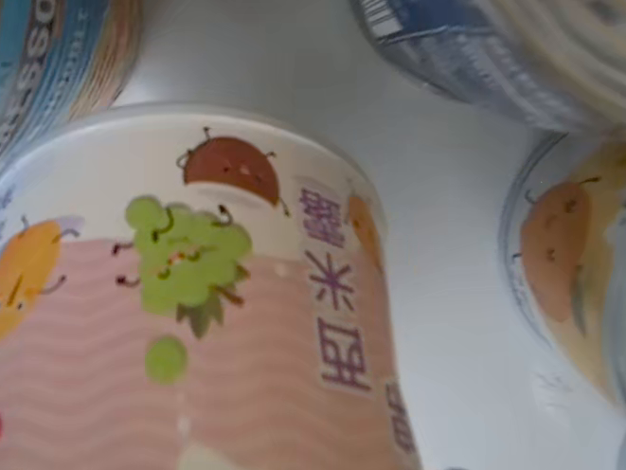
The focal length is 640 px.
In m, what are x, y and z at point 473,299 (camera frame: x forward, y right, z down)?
(0.213, 0.045, 0.017)

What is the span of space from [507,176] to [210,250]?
0.472ft

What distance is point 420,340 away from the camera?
0.22m

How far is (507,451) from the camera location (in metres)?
0.23

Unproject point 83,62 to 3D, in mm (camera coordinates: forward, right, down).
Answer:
(132, -51, -36)

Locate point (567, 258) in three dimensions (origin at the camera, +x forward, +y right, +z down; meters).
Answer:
(0.171, 0.057, 0.004)

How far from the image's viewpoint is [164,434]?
0.229 feet

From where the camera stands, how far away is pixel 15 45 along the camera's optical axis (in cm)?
9.4

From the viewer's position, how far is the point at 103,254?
0.08 metres

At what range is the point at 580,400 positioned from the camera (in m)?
0.22

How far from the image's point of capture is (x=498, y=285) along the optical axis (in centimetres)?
21.3

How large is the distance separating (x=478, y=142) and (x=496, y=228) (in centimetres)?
2.5

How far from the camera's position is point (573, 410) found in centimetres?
22.3

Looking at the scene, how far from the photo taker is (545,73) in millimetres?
94

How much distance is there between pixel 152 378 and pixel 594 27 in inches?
2.79

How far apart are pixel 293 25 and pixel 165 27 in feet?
0.13
